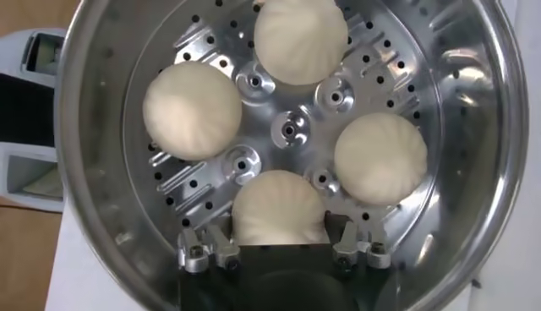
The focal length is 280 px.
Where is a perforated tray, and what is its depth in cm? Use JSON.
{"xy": [292, 128], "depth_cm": 24.6}
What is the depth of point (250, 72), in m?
0.243
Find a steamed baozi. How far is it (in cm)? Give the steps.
Location: (280, 210)
Edges: (232, 209), (323, 205)
Span in pixels = √((323 - 232)² + (209 - 205)²) = 91 px
Actual span ≈ 7.7 cm
Distance from the camera = focal length × actual span / span in pixels = 280 × 7.7 / 91 = 23.7 cm
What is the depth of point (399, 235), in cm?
24.9
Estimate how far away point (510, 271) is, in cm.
41.0
